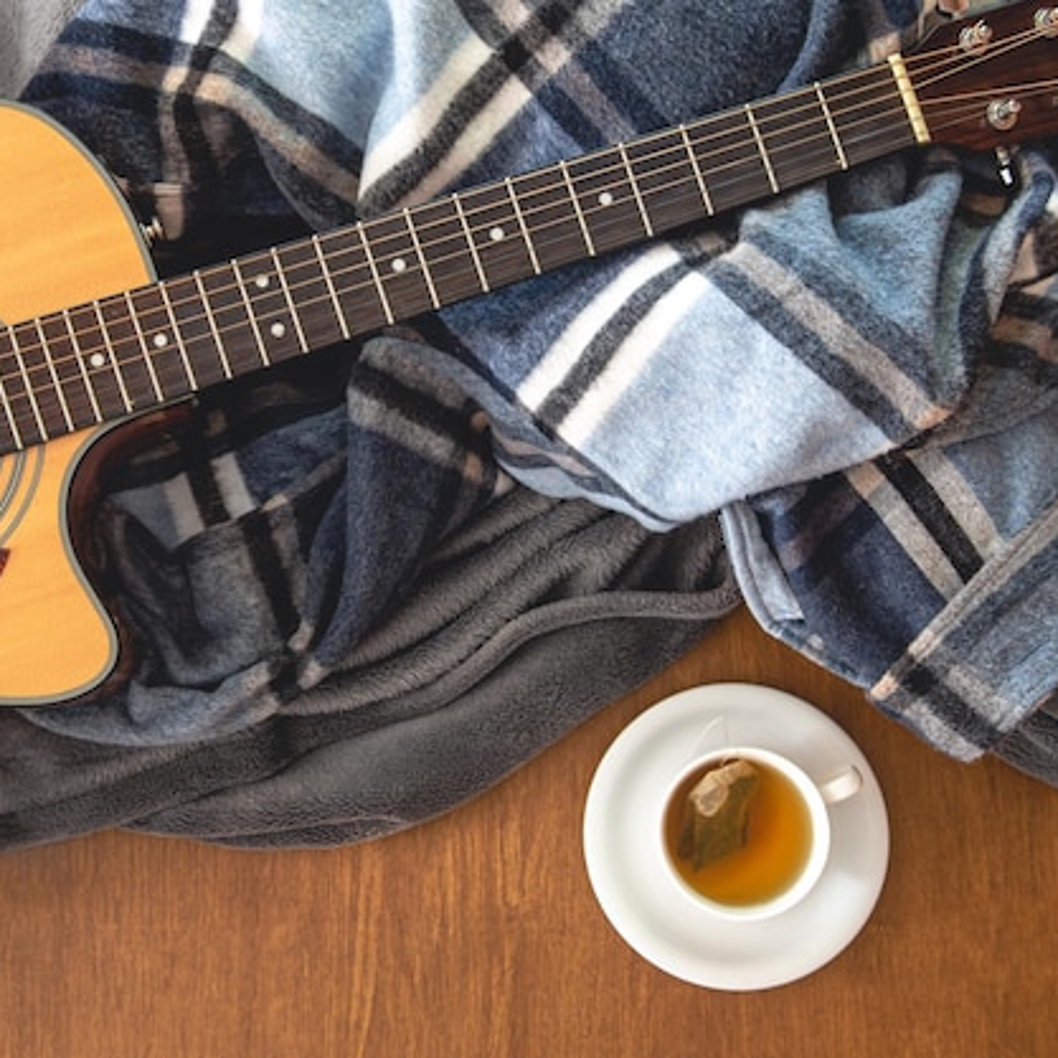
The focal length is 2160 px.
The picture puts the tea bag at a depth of 1.01 m.
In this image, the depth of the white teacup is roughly 1.02 m.
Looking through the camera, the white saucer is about 1.05 m away.
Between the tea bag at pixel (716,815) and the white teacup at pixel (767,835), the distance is 0.03 m.
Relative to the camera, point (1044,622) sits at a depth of 1.02 m.
